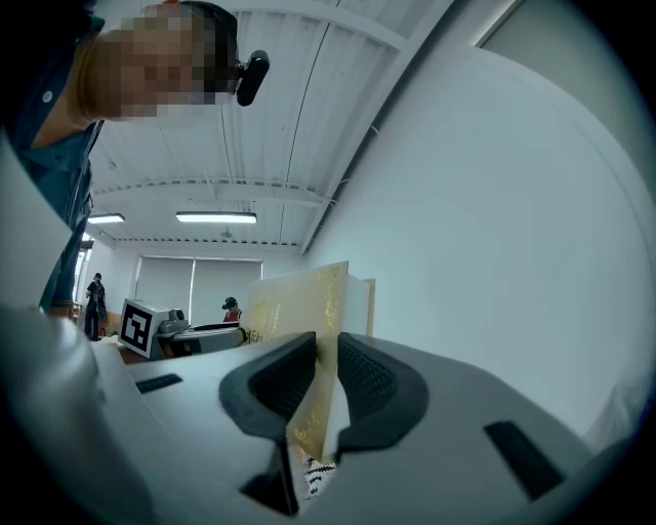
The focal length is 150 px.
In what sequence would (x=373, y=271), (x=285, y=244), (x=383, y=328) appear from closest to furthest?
1. (x=383, y=328)
2. (x=373, y=271)
3. (x=285, y=244)

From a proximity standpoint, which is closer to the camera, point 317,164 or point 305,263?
point 317,164

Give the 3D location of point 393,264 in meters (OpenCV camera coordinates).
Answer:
(0.436, 0.024, 1.031)

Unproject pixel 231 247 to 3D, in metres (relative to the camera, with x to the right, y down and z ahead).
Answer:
(-2.316, -0.304, 3.285)

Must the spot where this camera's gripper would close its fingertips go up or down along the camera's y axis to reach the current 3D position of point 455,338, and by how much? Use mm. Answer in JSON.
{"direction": "down", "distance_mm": 312}

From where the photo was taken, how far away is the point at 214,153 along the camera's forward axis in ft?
4.142

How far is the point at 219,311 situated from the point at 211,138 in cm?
326.6

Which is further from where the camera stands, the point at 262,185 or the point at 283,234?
the point at 283,234

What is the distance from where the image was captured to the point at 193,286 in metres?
2.892

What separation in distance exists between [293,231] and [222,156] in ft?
6.294

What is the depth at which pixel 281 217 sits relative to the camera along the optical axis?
2.623 metres

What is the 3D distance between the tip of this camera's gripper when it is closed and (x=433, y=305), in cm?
83.6

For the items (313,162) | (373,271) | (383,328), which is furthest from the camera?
(313,162)

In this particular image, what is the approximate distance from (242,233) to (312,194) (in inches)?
72.17

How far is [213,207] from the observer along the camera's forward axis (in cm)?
207.6

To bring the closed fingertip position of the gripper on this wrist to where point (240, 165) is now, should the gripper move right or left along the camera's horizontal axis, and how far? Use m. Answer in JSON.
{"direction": "left", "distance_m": 1.038}

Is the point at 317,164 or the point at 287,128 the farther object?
the point at 317,164

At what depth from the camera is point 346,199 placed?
1779mm

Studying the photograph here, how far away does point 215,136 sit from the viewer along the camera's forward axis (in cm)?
109.3

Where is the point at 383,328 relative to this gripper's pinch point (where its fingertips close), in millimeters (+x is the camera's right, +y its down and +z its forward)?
(408, 455, 966)

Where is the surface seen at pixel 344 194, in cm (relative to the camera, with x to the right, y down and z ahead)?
(18.5, -82.2, 183.7)

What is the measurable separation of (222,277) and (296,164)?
302.2 cm

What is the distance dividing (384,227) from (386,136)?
2.559ft

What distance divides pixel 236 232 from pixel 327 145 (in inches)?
97.10

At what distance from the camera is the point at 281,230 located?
302.3 centimetres

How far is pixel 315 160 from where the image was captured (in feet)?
5.268

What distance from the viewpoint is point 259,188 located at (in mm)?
1845
